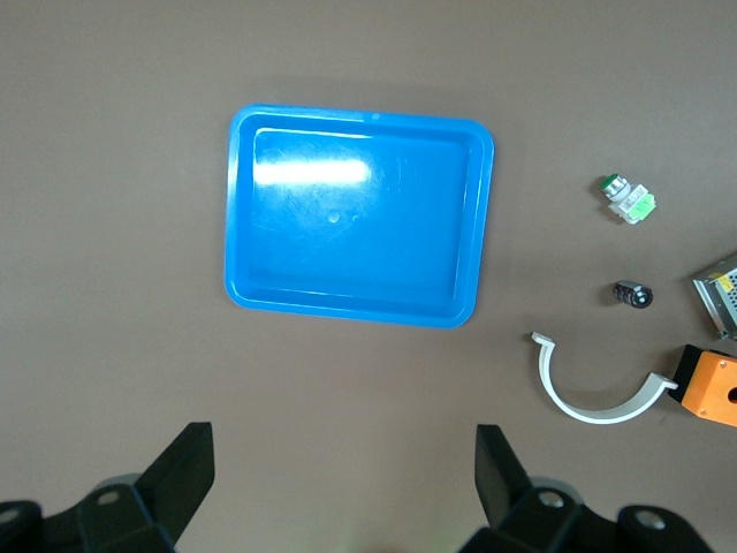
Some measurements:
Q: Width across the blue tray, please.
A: 33.4 centimeters
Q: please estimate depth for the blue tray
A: 59.0 centimeters
